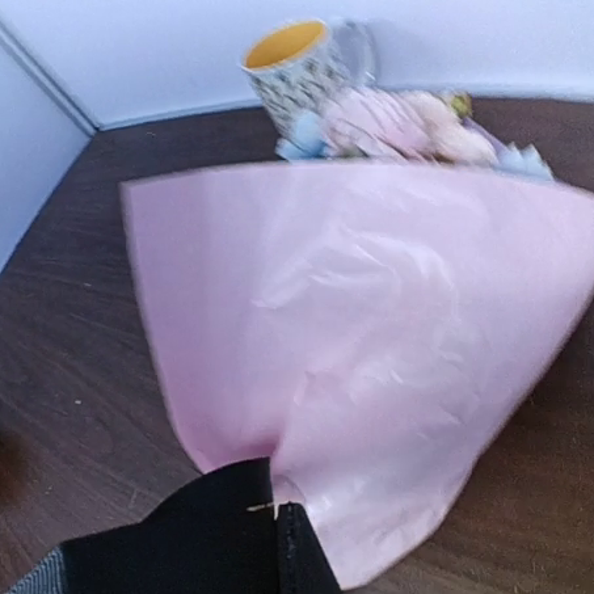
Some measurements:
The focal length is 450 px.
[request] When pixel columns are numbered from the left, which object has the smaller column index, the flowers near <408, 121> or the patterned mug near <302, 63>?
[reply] the patterned mug
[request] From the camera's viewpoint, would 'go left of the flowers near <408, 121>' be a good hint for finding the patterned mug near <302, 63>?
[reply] yes
